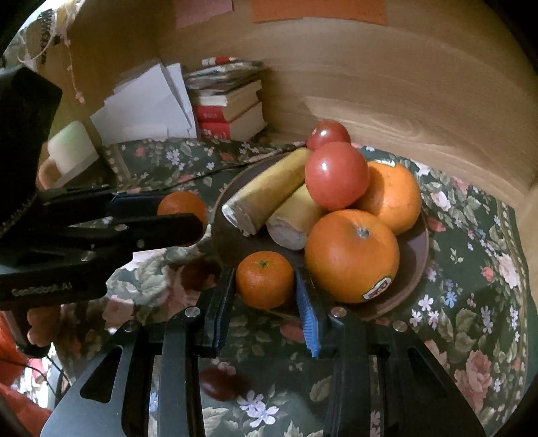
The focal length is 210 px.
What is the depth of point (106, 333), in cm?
11.6
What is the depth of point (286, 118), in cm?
32.8
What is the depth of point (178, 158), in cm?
27.2
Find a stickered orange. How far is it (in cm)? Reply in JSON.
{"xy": [351, 255], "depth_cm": 10.4}
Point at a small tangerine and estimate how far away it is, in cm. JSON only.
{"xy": [265, 280], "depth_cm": 10.3}
